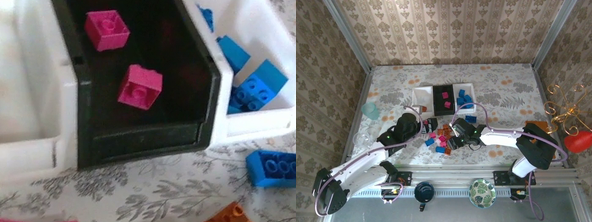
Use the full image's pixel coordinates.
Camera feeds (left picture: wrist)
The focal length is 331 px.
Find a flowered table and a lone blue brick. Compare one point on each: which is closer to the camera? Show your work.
Flowered table: pixel (124, 196), depth ≈ 27.2 cm
Lone blue brick: pixel (279, 168), depth ≈ 32.5 cm
Depths: 27.2 < 32.5
Closer: flowered table
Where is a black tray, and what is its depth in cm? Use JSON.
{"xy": [142, 141], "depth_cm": 25.6}
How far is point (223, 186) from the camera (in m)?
0.315
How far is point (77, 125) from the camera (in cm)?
22.0
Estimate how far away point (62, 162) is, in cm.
22.5
